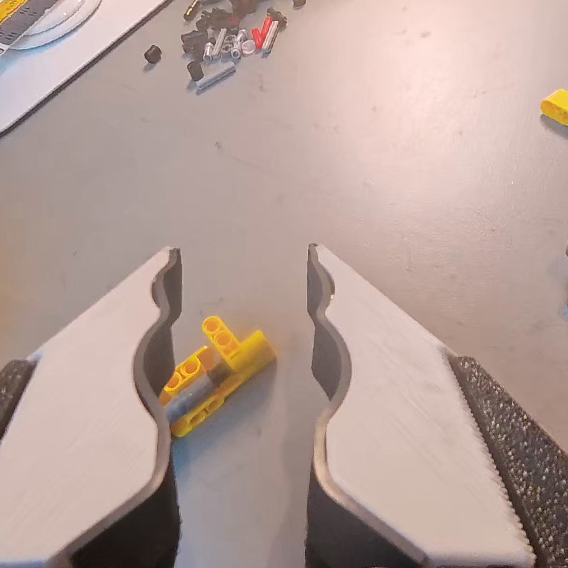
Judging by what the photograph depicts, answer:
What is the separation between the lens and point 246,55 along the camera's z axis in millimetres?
298

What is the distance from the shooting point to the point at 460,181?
214mm

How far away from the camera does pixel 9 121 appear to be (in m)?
0.318

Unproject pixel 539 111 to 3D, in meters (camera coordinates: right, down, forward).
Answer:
(0.103, -0.071, 0.223)

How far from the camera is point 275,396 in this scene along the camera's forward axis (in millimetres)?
181

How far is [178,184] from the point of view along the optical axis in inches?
9.99

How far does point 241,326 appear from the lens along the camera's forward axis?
0.658ft

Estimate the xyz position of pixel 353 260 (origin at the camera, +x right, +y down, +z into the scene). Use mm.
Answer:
(26, -9, 205)

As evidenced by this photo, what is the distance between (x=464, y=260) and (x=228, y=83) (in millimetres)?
169

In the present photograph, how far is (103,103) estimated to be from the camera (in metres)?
0.309

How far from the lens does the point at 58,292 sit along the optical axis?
0.769 feet

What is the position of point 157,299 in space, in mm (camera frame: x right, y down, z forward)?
(-28, 3, 111)

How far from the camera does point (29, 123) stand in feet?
1.045
